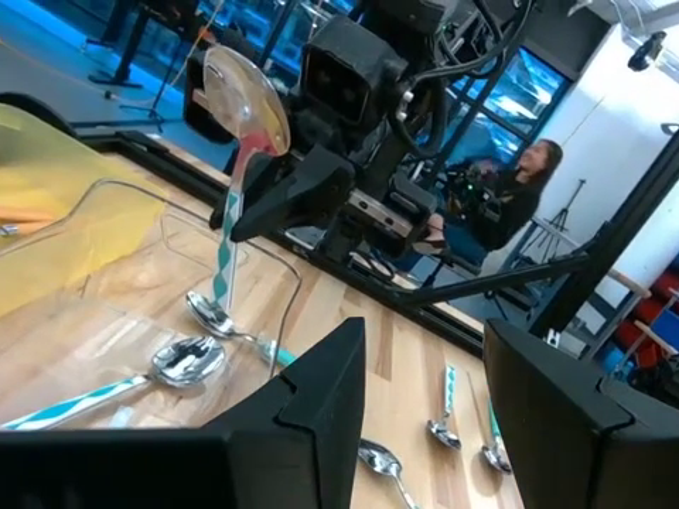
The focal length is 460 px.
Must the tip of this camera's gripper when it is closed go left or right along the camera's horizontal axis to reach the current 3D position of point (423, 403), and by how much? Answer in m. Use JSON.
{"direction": "right", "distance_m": 0.077}

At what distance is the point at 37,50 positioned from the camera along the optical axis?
3.632m

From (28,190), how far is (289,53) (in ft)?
11.658

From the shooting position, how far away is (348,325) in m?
0.102

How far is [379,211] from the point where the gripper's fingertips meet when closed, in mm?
204

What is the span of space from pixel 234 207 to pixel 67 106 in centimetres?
328.4

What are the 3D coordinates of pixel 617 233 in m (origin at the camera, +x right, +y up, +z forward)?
(0.420, 0.031, 0.653)

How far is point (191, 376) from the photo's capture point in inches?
14.18

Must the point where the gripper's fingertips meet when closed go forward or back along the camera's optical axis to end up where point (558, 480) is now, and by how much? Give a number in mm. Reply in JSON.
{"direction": "back", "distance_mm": 40}

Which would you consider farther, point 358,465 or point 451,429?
point 451,429

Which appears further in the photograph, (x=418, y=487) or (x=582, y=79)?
(x=582, y=79)

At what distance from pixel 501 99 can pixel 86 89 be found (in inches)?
132.28

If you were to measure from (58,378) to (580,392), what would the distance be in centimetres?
33.7

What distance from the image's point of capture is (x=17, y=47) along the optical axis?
11.354 feet

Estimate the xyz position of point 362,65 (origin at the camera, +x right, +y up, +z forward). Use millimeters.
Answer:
(14, 106, 258)

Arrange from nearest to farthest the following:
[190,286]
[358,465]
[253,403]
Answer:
1. [253,403]
2. [358,465]
3. [190,286]

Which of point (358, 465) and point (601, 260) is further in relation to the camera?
point (601, 260)

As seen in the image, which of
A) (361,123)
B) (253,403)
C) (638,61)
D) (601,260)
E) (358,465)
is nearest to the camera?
(253,403)

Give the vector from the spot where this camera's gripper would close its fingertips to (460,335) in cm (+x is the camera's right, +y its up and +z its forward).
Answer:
(17.9, -11.4, 62.9)

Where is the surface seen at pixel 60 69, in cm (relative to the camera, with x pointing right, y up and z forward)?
(-201.0, 133.8, 351.5)

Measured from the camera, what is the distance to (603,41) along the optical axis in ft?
12.580

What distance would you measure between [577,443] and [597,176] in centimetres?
468.3

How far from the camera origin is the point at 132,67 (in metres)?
3.831

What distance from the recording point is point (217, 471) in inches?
1.45

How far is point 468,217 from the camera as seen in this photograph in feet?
7.464

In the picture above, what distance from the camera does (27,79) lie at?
3.018m

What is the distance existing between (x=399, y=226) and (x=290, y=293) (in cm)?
31.6
